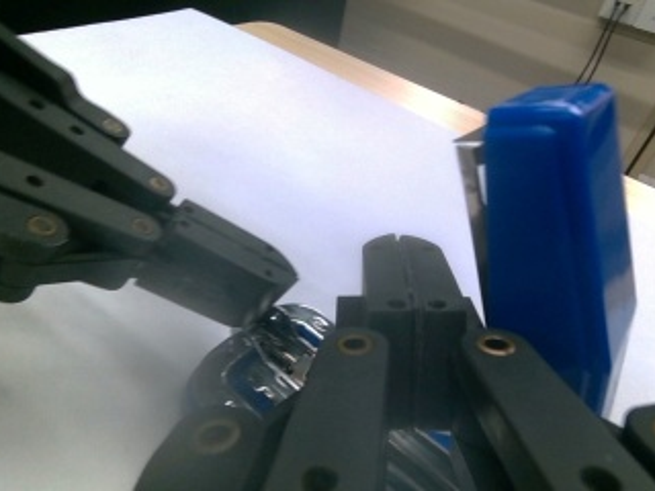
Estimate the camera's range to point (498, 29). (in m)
About 1.202 m.
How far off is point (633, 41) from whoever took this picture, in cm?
About 105.8 cm.
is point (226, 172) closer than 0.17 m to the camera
No.
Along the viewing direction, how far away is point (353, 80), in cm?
About 41.2 cm.
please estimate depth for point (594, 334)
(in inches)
About 2.7 in.
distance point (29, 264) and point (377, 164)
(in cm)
About 21.5 cm.
